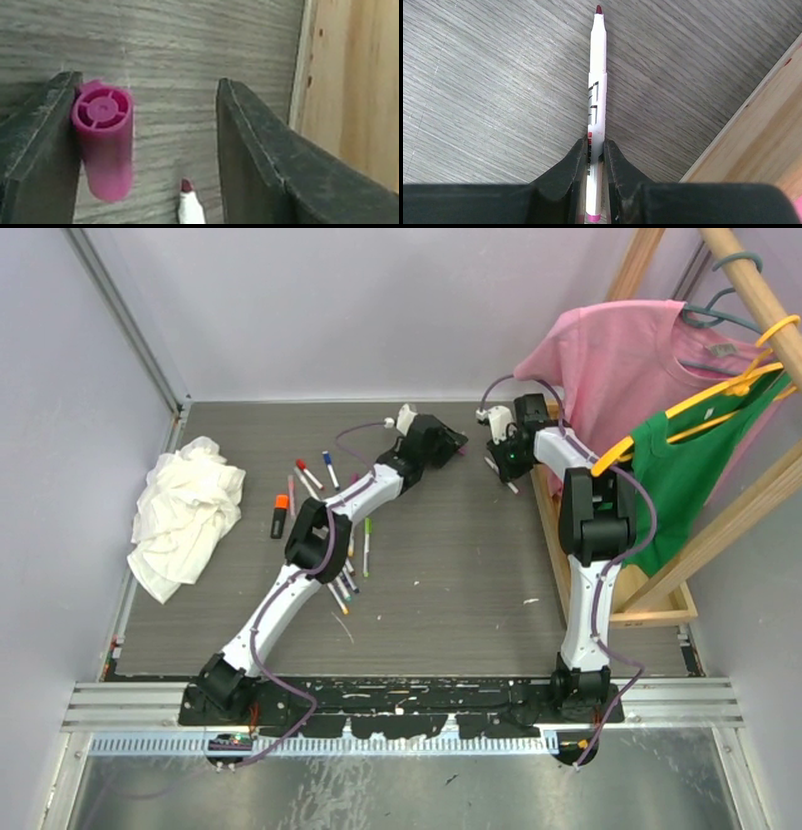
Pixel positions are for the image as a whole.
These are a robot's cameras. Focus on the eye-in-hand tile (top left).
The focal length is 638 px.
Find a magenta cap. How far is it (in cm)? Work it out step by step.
Pixel: (107, 141)
Edges: (80, 141), (132, 141)
Size in pixels = 132 - 80 = 52 px
Physical size: about 1.1 cm
Depth = focal length * physical size / size in pixels = 638 * 1.1 / 52 = 13.5 cm
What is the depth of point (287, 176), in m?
0.087
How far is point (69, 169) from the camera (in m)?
0.129
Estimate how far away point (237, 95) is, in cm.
12.8
